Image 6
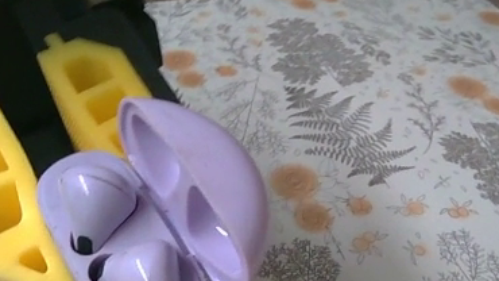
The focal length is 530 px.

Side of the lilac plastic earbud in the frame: left.
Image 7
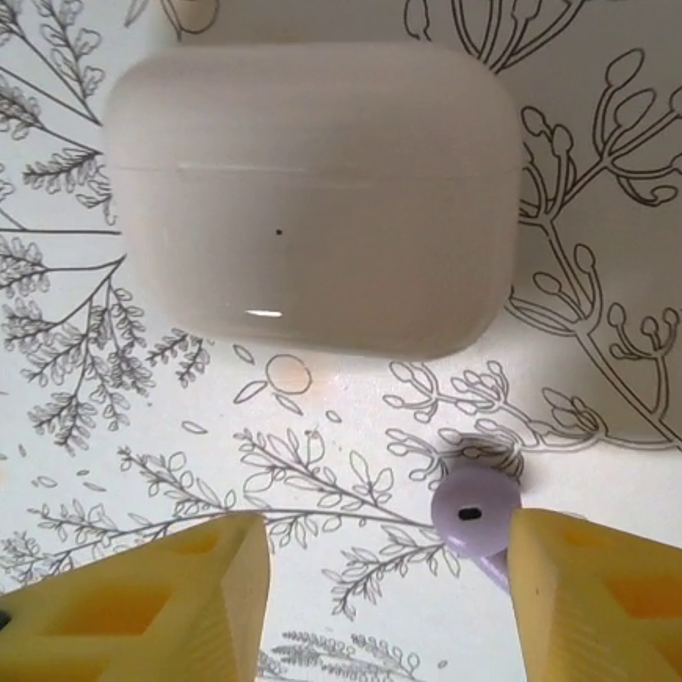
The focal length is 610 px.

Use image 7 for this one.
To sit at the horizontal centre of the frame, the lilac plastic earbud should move left.
